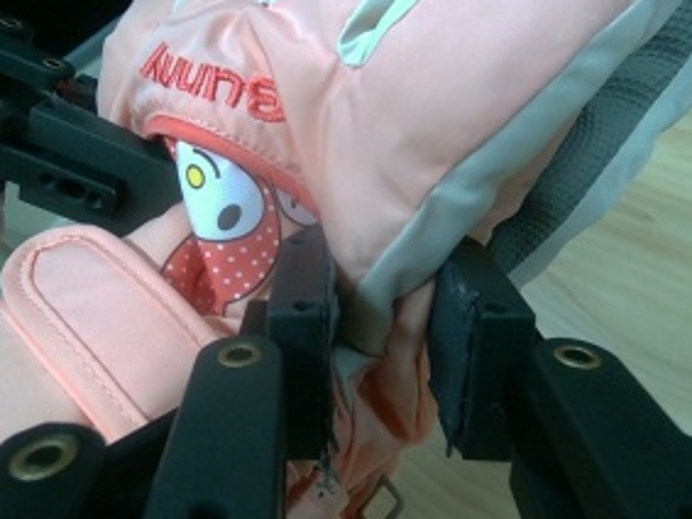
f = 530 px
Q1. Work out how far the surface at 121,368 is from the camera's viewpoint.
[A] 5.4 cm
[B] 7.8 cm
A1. B

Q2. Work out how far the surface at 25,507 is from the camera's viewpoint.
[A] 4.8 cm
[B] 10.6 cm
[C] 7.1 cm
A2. A

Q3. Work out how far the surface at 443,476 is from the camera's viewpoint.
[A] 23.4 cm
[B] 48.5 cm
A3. A

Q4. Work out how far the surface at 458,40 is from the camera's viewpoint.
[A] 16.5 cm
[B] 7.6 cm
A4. B

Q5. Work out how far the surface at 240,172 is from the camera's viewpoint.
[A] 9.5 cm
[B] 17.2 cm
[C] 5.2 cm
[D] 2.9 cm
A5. A

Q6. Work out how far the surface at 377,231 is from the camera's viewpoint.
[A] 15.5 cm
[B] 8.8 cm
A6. B

